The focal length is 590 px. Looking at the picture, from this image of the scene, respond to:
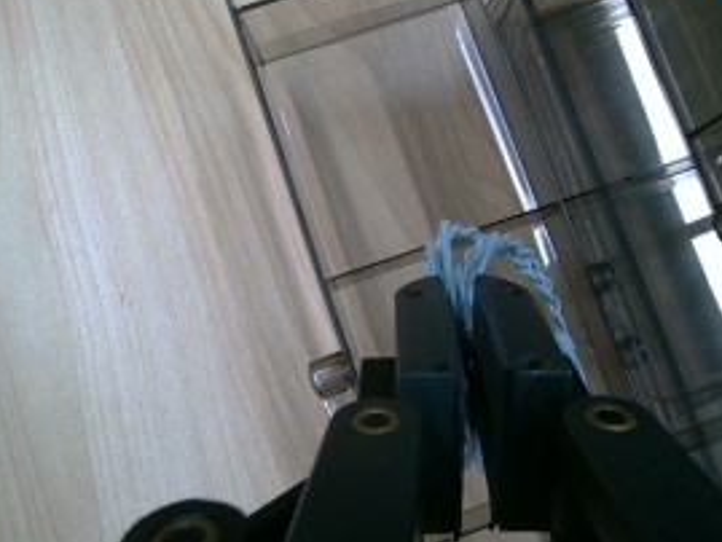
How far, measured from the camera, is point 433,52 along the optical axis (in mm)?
213

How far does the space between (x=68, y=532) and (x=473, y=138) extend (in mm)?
180

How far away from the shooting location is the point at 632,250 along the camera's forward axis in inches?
6.65

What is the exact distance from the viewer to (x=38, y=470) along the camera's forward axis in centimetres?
17.9

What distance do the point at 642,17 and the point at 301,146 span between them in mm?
111

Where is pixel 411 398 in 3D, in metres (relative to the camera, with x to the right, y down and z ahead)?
(0.007, 0.017, 0.075)

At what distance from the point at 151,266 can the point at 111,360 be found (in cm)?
3.1

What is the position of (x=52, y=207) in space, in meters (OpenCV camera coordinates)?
(-0.097, -0.020, 0.193)

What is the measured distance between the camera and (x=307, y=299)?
7.62 inches

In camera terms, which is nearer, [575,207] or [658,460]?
[658,460]

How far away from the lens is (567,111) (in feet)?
0.597

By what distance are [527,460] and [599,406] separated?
1.2cm

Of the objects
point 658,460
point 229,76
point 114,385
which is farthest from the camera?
point 229,76

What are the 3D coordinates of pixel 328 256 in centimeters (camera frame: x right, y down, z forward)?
(-1.0, -0.5, 19.7)

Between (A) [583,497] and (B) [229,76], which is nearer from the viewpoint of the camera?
(A) [583,497]

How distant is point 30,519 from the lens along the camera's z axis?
0.176 m

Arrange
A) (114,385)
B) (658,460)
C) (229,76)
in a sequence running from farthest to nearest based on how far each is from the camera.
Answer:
1. (229,76)
2. (114,385)
3. (658,460)

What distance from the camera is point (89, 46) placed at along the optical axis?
20.4 cm

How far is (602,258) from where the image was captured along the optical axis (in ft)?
0.598

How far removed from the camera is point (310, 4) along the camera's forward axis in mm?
213

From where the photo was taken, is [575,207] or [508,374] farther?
[575,207]

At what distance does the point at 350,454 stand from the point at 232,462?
0.131 m

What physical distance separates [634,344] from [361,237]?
0.310ft
